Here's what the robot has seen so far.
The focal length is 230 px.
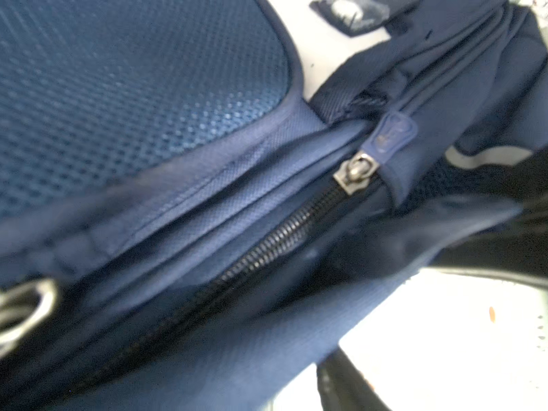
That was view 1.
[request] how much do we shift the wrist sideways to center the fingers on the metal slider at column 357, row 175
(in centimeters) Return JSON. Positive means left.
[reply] {"left_cm": -3.6}
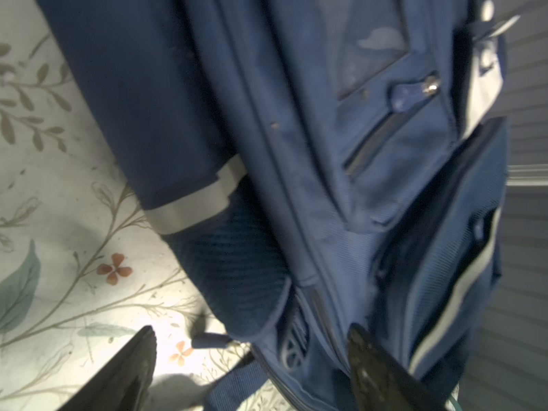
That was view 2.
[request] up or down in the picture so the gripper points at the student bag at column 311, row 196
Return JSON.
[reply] {"value": "up"}
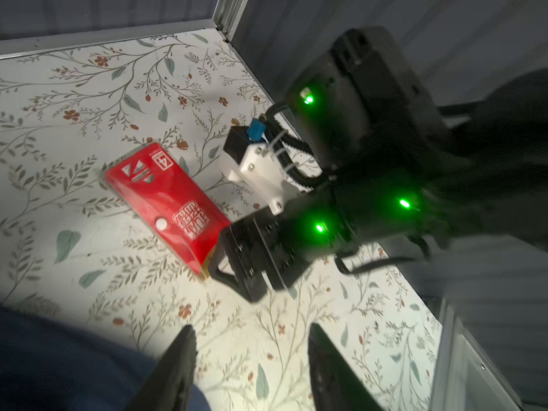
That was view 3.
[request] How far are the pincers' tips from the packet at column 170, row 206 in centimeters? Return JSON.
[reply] {"value_cm": 21.3}
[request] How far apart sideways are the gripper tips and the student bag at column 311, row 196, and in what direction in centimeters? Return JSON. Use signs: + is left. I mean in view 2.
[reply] {"left_cm": -2.9}
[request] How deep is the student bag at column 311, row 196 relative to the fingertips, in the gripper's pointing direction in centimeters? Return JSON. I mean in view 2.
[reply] {"value_cm": 3.3}
